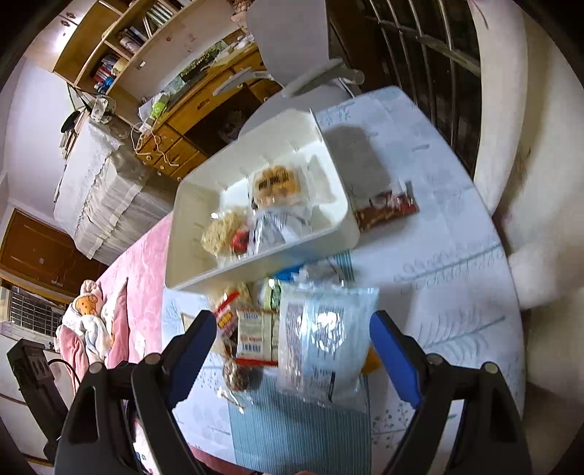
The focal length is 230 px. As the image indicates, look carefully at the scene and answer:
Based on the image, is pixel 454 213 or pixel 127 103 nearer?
pixel 454 213

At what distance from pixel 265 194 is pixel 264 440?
0.382 meters

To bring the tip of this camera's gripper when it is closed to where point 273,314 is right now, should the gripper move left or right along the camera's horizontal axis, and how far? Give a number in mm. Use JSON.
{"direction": "left", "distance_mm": 26}

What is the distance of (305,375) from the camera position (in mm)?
218

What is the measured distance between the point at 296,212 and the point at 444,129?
0.644 meters

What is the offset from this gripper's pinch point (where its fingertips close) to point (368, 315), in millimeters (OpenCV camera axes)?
(70, 24, 68)

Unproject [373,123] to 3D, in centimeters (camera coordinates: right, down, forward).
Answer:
(14.3, -22.5, 33.2)

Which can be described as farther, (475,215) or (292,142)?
(292,142)

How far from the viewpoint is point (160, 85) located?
1088 mm

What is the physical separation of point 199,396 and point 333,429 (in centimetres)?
26.0

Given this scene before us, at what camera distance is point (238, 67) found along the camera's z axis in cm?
79.1

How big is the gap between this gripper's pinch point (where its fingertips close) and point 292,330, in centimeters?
12.3

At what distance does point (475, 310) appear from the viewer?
0.188 metres

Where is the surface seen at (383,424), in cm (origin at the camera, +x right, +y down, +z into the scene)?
(11.0, 20.8, 19.4)

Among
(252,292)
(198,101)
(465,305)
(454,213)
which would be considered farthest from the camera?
(198,101)

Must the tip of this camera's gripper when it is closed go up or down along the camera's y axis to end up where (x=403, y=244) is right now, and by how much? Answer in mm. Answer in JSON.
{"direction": "up", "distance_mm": 45}

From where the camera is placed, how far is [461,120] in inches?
14.96

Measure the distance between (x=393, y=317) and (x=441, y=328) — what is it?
6.1 centimetres

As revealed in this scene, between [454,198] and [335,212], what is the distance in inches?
6.80

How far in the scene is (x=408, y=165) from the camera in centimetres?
28.1

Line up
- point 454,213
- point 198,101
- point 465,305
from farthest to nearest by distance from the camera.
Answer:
point 198,101, point 454,213, point 465,305

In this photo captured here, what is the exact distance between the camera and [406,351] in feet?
0.251

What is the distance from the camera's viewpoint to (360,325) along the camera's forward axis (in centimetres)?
19.8

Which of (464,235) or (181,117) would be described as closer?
(464,235)

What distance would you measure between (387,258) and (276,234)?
0.470ft

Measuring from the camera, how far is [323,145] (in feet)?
1.211

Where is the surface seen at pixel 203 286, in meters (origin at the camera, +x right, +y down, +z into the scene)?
(-0.134, 0.052, 0.315)
